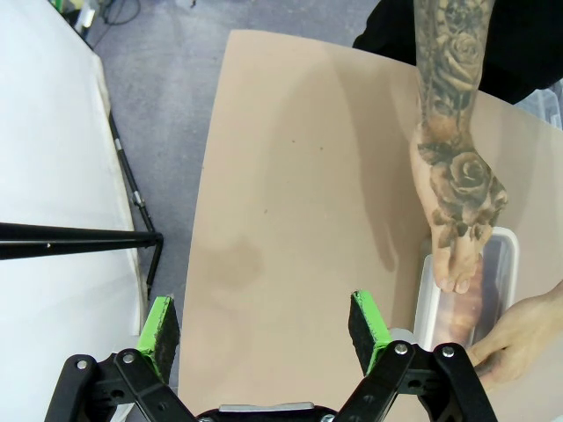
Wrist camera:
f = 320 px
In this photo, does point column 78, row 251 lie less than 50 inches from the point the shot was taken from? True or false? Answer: true
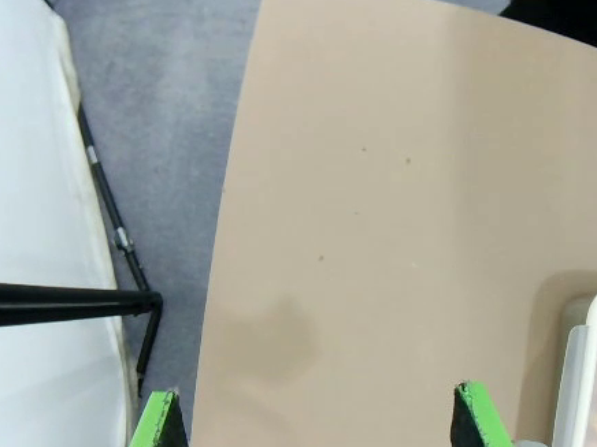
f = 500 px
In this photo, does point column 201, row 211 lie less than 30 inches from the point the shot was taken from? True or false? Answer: false
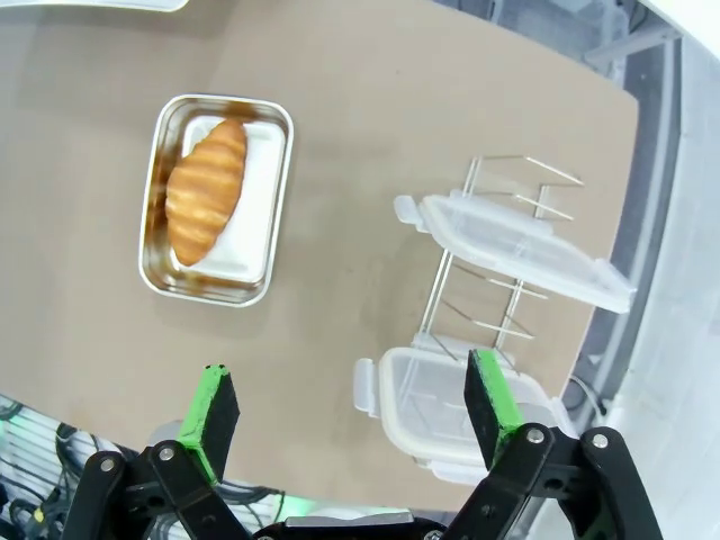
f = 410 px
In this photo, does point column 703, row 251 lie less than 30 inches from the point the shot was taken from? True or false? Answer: false
